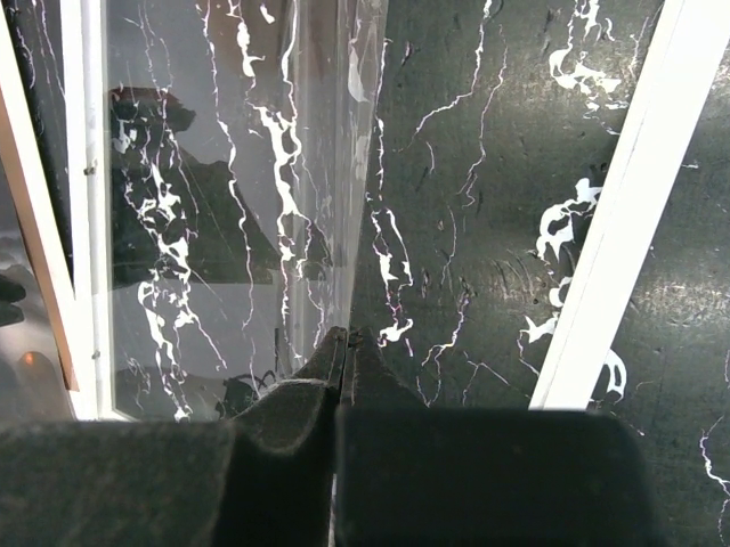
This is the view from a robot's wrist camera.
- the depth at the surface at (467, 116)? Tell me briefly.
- Around 0.237 meters.
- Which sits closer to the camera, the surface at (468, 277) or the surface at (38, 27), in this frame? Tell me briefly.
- The surface at (468, 277) is in front.
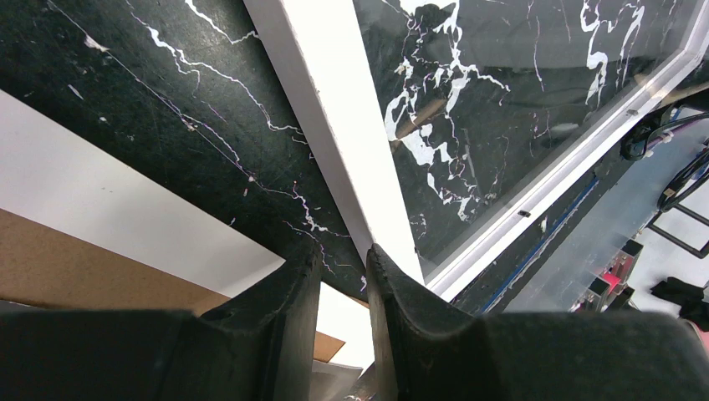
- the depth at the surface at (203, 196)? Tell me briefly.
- Around 0.122 meters.
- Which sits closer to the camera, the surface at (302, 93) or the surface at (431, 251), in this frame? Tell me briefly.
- The surface at (302, 93) is in front.
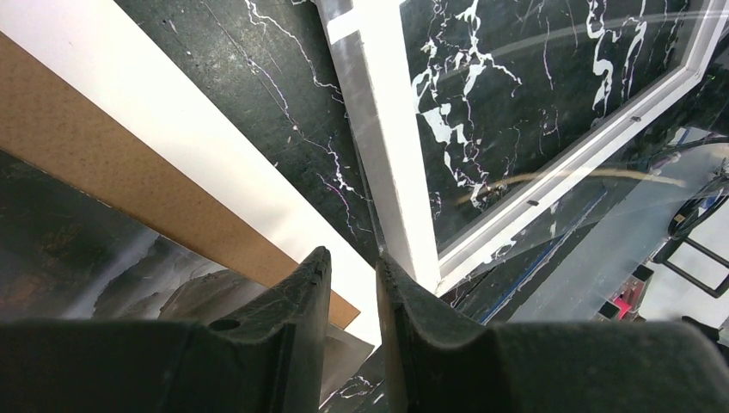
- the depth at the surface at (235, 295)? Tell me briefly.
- Around 0.175 meters.
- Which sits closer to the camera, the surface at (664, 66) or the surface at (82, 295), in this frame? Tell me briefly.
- The surface at (82, 295) is in front.
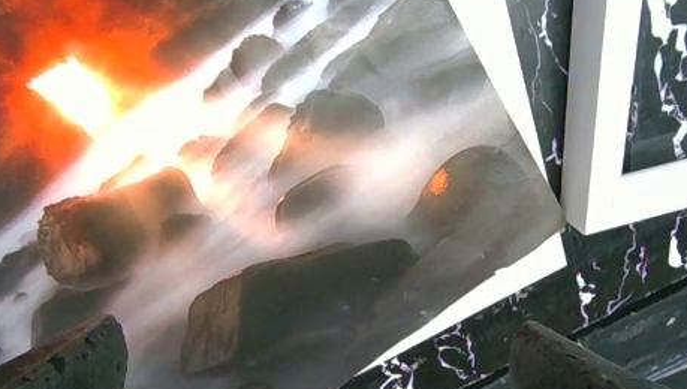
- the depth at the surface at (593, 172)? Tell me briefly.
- Around 0.329 meters.
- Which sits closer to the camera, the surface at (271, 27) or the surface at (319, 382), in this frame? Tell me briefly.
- The surface at (271, 27) is in front.
